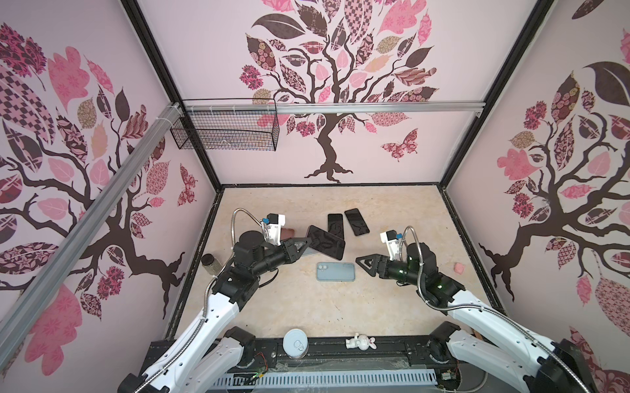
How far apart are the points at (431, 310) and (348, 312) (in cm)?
29.9
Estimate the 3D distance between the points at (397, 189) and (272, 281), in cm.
82.6
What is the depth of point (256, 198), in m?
1.180
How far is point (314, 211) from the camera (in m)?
1.133
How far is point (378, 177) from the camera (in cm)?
125.9
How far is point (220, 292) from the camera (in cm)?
52.0
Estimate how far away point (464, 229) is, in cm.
111.9
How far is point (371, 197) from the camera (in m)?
1.186
